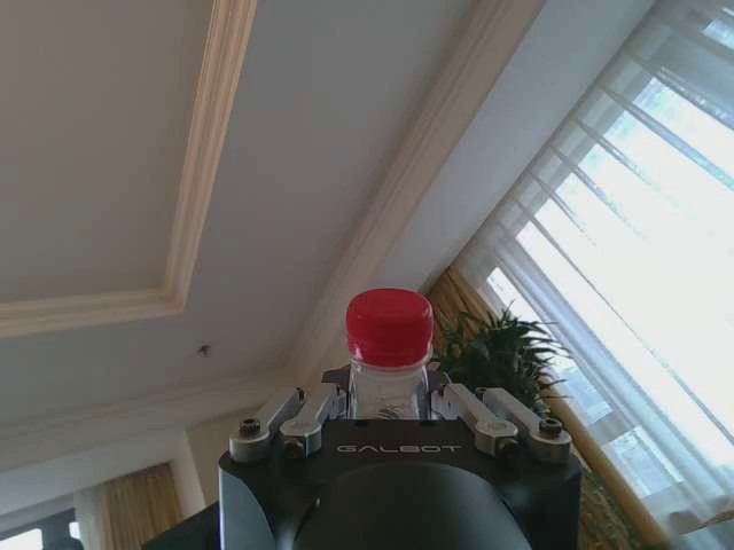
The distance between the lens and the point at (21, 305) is 197 cm.
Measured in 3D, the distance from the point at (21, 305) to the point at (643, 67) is 310 cm.
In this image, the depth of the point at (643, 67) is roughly 215 cm.
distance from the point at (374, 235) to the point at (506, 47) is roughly 113 cm
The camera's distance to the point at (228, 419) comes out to 317 cm.
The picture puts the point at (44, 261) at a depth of 186 cm.
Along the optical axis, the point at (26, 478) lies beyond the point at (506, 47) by 81 cm.
